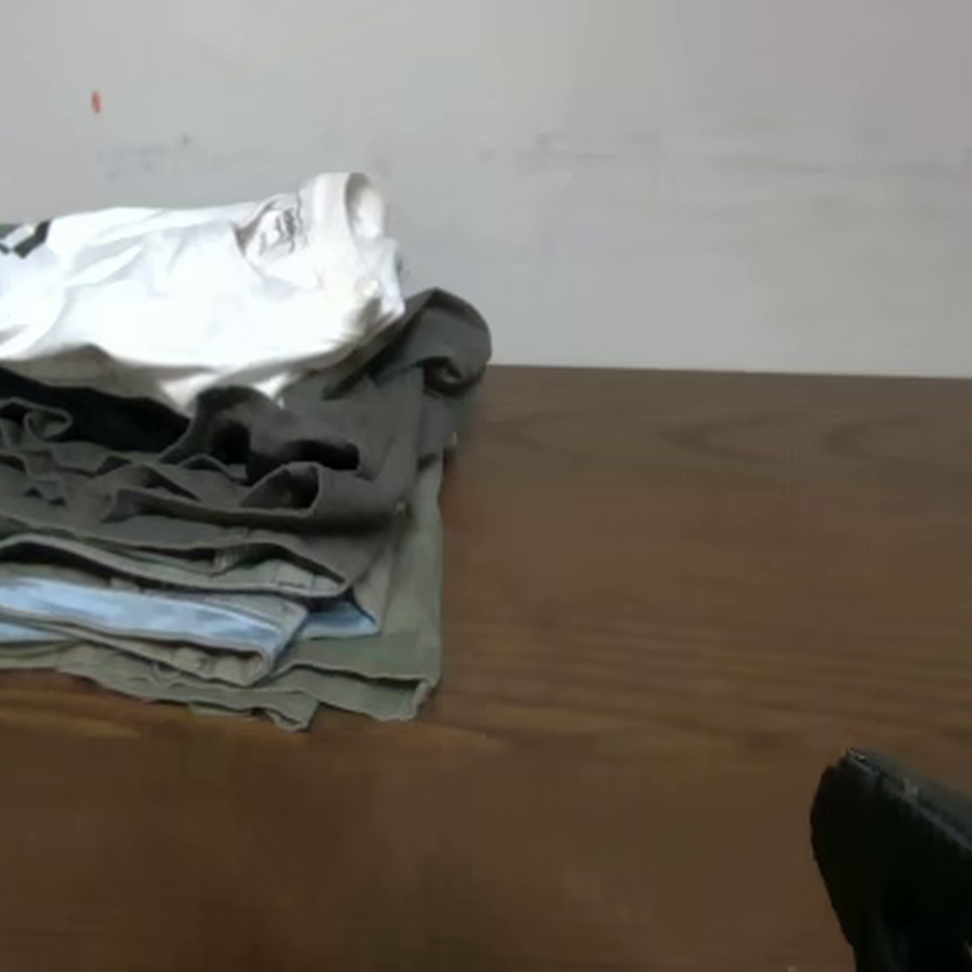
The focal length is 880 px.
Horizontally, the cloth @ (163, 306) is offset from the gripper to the left.
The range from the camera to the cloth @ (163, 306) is 367 mm.
